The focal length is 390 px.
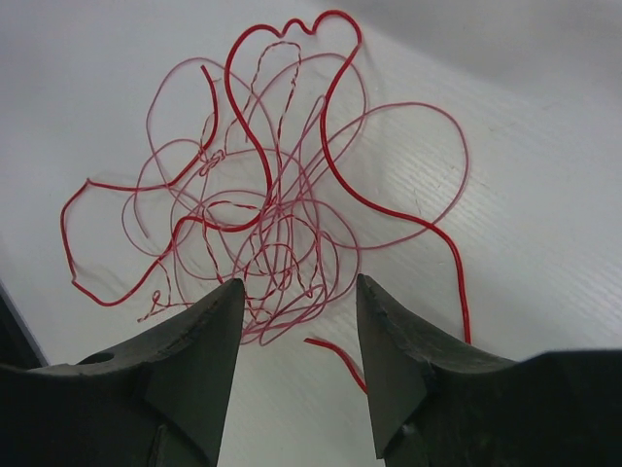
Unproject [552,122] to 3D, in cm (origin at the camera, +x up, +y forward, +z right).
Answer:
(5.4, 17.8, 11.2)

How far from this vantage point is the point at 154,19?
12.16 inches

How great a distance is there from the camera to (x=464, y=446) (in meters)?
0.05

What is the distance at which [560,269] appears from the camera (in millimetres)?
172

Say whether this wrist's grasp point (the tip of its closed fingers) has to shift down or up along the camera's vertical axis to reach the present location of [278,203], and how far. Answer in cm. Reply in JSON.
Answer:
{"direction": "up", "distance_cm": 4.0}

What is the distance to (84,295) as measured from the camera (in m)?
0.32

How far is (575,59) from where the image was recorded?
17.6cm

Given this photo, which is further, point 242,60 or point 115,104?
point 115,104

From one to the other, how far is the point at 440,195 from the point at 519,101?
0.06m

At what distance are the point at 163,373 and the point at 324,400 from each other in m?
0.17

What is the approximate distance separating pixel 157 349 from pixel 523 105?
19.1 centimetres

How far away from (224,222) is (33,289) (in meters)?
0.23

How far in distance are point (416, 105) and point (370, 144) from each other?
0.104ft

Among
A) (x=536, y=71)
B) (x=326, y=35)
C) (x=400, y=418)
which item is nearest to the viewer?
(x=400, y=418)

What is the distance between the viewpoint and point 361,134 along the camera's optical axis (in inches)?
8.69

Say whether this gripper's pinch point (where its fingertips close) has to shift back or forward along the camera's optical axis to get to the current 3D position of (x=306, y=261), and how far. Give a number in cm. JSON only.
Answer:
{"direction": "forward", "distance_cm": 8.1}

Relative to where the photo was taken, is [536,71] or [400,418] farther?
[536,71]

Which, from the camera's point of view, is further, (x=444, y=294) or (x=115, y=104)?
(x=115, y=104)

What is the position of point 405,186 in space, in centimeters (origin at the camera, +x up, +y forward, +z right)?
(2.7, 20.7, 5.0)

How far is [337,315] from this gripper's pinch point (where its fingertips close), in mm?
77

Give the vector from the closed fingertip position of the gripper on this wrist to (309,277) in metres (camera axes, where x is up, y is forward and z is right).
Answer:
(-0.005, 0.079, 0.003)

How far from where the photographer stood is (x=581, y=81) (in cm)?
17.4

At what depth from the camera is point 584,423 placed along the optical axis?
30mm

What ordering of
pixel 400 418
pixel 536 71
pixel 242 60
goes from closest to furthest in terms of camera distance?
1. pixel 400 418
2. pixel 536 71
3. pixel 242 60

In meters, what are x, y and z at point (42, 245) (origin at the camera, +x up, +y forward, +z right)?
(-0.009, 0.355, -0.253)

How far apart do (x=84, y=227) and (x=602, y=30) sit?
37.4 centimetres

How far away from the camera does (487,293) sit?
0.607 feet
